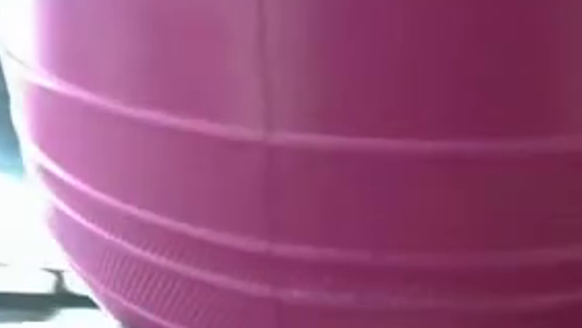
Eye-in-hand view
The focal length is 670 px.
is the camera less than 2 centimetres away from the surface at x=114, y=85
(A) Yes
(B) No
(B) No

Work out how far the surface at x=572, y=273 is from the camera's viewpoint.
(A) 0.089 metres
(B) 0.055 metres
(B) 0.055 metres

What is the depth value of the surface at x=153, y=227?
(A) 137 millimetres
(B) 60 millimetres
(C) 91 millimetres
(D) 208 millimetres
(B) 60 millimetres

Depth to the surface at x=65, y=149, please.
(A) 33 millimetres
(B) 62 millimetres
(B) 62 millimetres

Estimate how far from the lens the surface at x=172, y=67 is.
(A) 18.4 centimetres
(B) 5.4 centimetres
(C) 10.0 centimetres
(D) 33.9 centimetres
(B) 5.4 centimetres

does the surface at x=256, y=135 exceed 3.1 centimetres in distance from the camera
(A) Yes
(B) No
(A) Yes

